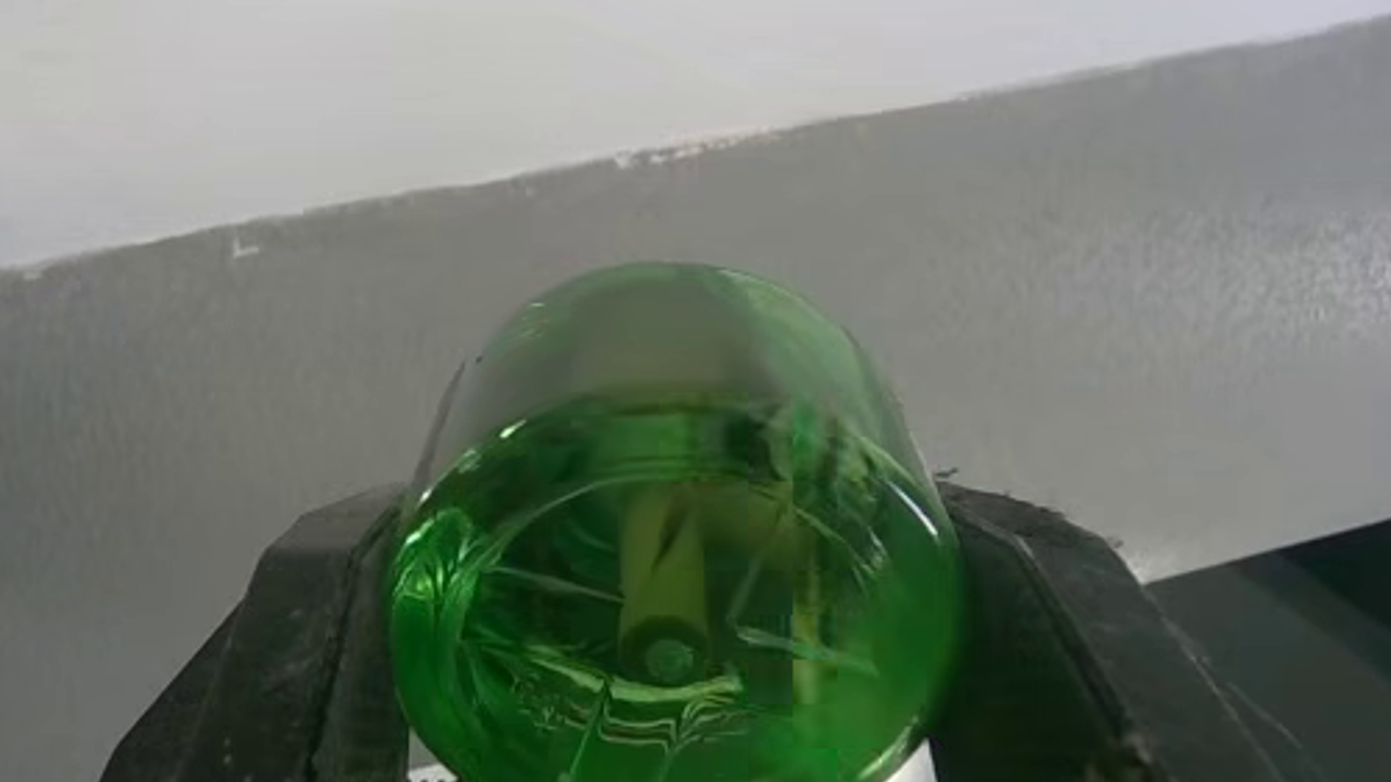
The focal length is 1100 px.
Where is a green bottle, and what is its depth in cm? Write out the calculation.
Pixel: (677, 569)
Endpoints: (396, 556), (955, 556)
Span in pixels = 955 - 396 = 559 px
Actual span ~ 4.0 cm
Depth = focal length * actual span / span in pixels = 1100 * 4.0 / 559 = 7.9 cm
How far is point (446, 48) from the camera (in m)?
0.452
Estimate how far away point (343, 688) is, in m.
0.070
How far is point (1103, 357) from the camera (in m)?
0.761
